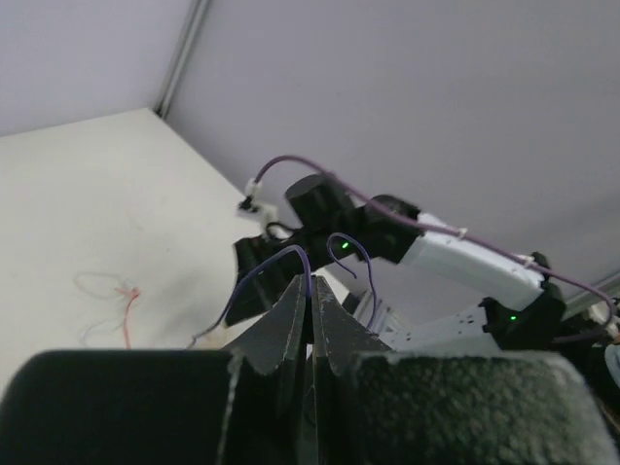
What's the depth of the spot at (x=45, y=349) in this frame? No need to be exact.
The depth is 522 mm.

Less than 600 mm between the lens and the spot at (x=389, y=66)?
no

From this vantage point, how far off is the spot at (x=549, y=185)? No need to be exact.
About 711 mm.

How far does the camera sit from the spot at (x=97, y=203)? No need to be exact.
The depth is 719 mm.

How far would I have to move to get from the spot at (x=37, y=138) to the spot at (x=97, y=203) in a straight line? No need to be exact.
They're about 183 mm apart.

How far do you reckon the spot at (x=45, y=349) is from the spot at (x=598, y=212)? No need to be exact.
Approximately 935 mm.

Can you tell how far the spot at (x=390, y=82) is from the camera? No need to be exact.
Roughly 764 mm.

